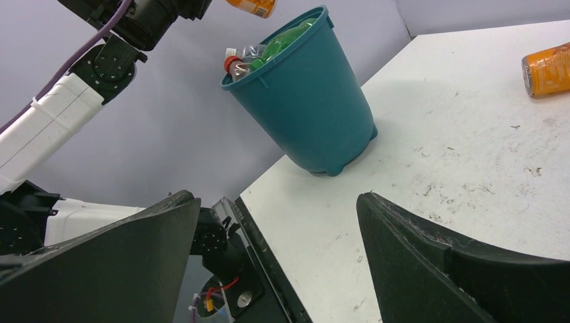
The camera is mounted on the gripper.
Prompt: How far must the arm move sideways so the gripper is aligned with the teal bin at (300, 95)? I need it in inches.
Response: Right: 1.3 in

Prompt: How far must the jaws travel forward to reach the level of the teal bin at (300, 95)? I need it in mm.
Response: 321 mm

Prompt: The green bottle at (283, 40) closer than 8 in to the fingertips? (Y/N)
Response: N

